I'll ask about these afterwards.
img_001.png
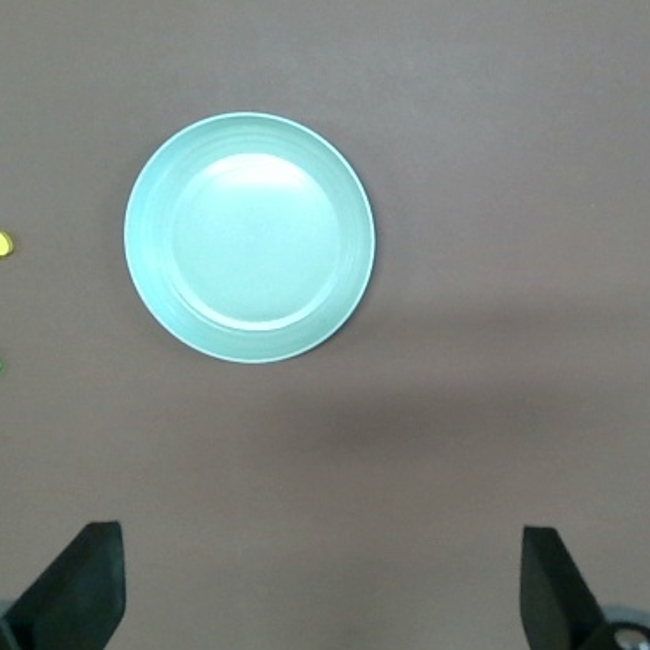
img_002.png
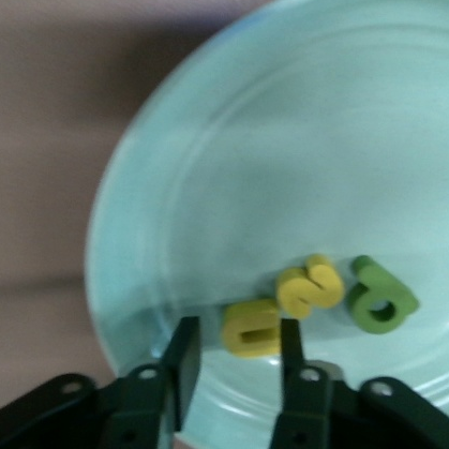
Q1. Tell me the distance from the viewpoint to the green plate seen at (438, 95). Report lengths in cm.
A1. 14.3cm

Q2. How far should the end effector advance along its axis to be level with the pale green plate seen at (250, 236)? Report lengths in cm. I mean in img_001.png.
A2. 40.3cm

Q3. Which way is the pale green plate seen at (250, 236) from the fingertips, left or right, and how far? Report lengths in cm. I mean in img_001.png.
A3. 8.7cm to the left

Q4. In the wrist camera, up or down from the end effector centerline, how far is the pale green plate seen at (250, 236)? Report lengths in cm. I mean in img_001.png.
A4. 6.3cm up

